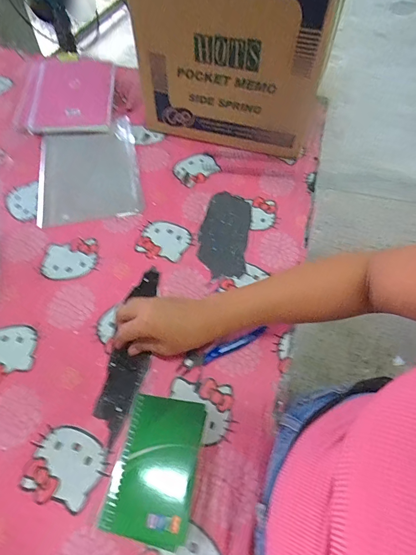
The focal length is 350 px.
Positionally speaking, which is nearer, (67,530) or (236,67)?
(67,530)

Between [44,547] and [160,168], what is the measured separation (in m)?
0.551

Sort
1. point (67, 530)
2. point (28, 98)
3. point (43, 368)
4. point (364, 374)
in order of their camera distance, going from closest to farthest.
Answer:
point (67, 530), point (43, 368), point (28, 98), point (364, 374)

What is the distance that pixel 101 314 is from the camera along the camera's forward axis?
470mm

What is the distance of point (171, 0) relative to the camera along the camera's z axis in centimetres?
48.8

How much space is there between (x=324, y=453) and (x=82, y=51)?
2075 millimetres

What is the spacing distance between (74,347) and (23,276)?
144 millimetres

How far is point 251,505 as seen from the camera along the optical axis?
1.145 ft

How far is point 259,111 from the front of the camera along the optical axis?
577 mm

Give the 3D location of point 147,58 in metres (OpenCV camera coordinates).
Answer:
(-0.100, -0.362, 0.571)

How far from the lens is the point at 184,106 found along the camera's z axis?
616 millimetres

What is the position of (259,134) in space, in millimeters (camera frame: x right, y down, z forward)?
(91, -254, 616)

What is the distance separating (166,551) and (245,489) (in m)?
0.093

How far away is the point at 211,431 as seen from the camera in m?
0.389

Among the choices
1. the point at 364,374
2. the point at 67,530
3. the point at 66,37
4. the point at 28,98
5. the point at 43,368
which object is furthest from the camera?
the point at 66,37

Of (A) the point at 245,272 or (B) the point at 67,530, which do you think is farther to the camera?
(A) the point at 245,272

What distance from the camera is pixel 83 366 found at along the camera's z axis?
1.412 ft

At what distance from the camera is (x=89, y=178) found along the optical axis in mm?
619

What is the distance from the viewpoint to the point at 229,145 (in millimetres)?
651

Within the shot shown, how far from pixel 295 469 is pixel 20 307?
396mm

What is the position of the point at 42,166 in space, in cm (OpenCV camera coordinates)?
(-30.3, -20.3, 63.2)

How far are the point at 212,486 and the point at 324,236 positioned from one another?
1.472m

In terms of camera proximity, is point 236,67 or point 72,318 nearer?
point 72,318
